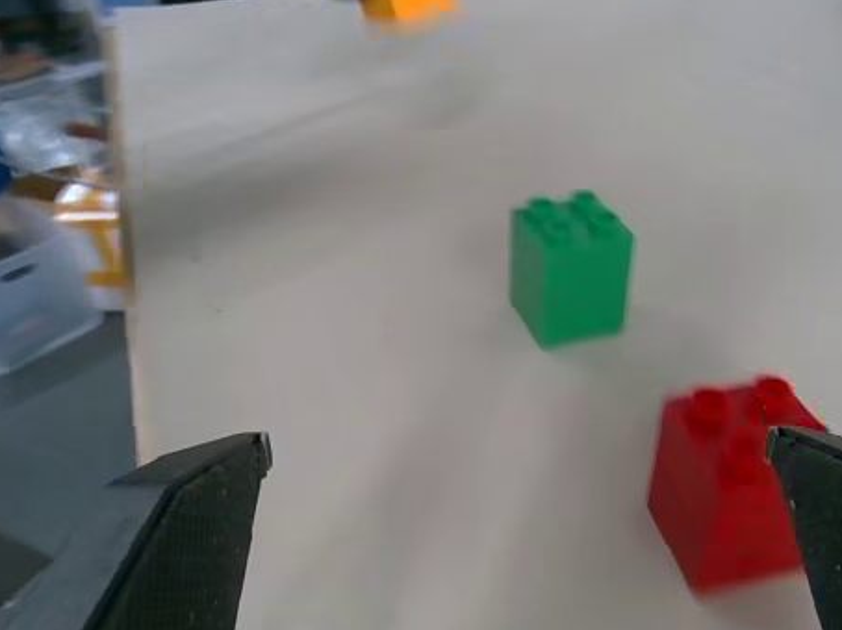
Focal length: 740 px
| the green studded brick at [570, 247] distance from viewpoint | 9 in |
